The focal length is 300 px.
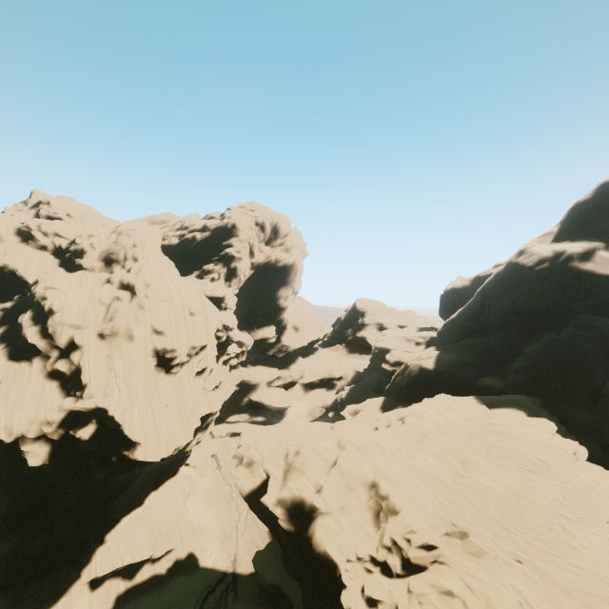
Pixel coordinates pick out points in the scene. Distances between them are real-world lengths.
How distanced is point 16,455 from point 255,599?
3017cm

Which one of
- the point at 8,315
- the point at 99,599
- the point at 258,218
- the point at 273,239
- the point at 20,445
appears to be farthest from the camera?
the point at 273,239

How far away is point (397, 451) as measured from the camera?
2672cm

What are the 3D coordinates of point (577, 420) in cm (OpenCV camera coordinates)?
(2792, 1184, 3119)

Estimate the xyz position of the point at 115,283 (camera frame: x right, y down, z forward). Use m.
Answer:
(-26.93, -3.05, 43.41)

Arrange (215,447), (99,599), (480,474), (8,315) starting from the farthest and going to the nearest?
(215,447), (8,315), (99,599), (480,474)

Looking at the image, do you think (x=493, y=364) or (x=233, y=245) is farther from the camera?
(x=233, y=245)

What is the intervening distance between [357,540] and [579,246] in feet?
141

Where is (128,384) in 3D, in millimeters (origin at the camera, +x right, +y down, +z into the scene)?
(-20432, 9358, 35438)

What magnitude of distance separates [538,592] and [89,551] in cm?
4170

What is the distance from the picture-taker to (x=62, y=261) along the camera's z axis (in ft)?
155

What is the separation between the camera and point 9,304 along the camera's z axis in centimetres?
4081

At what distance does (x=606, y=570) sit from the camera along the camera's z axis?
16219mm

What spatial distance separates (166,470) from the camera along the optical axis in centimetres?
4931

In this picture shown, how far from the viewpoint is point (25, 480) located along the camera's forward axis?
30703 mm

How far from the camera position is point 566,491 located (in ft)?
71.9

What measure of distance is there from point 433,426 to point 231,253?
4536cm

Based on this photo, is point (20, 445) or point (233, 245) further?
point (233, 245)

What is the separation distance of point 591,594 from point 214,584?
38.5 meters

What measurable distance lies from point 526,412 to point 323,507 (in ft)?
75.0

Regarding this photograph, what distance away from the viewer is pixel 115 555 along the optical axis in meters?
35.8

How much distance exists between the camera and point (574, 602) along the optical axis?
15383mm

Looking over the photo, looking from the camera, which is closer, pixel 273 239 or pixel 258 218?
pixel 258 218
